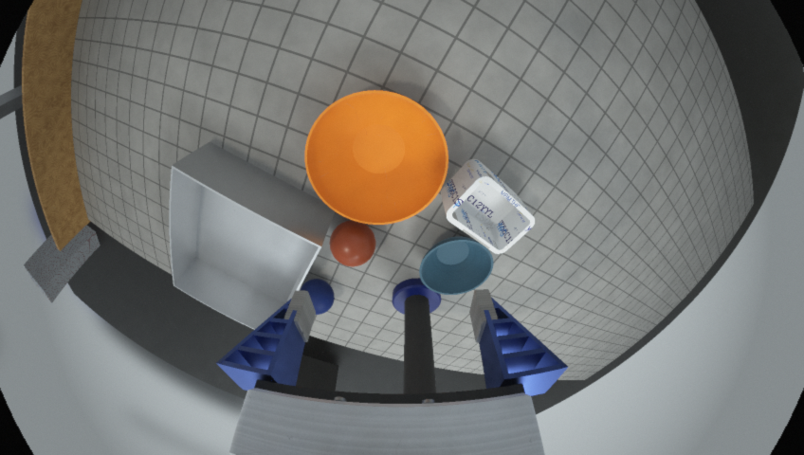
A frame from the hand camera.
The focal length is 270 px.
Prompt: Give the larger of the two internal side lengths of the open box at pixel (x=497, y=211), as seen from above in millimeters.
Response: 98 millimetres

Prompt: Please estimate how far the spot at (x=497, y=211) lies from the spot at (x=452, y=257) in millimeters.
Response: 107 millimetres

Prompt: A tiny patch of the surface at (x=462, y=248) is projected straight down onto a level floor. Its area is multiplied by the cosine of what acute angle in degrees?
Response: 1 degree

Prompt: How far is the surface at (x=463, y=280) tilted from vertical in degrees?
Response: 33 degrees

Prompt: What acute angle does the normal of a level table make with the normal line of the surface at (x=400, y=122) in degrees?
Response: 35 degrees

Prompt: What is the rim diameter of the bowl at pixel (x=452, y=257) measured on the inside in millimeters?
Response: 107 millimetres

